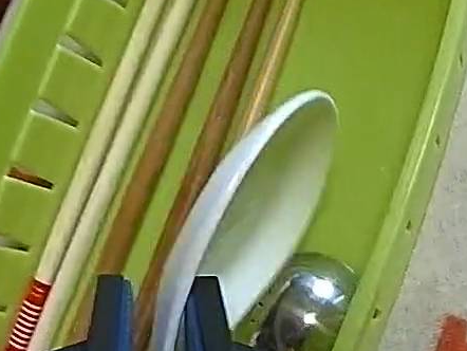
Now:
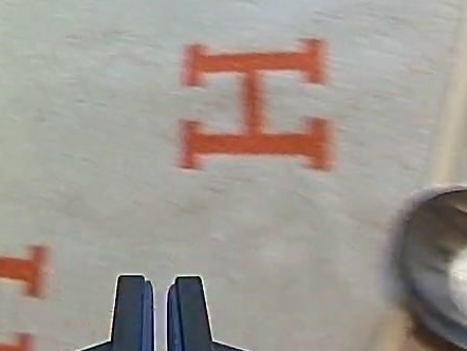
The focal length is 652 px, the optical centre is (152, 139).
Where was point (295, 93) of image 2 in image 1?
out of view
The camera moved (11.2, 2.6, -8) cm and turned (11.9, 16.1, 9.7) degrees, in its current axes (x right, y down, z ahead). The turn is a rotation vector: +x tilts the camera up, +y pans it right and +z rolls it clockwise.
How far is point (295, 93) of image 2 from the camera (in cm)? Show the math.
Match in image 1: out of view, so can't triangulate
Depth by eye ≈ 19.5 cm
